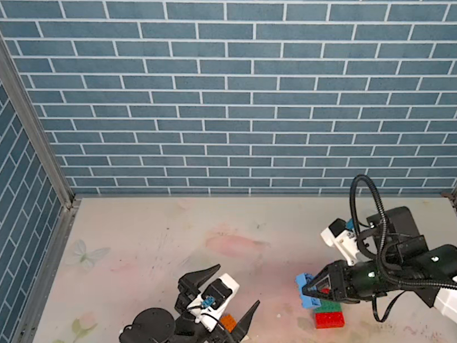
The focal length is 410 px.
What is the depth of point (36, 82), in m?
0.984
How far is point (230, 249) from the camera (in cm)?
111.2
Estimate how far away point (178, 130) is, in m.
1.098
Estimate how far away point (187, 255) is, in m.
1.097
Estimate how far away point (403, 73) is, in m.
0.971
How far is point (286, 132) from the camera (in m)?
1.097
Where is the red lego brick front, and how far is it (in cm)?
(323, 319), 93.9 cm
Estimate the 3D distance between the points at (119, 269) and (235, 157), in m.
0.439
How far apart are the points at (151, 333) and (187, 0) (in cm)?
67.8
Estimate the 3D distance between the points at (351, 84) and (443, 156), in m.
0.380
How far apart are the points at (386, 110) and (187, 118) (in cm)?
51.1
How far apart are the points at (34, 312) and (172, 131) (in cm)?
57.4
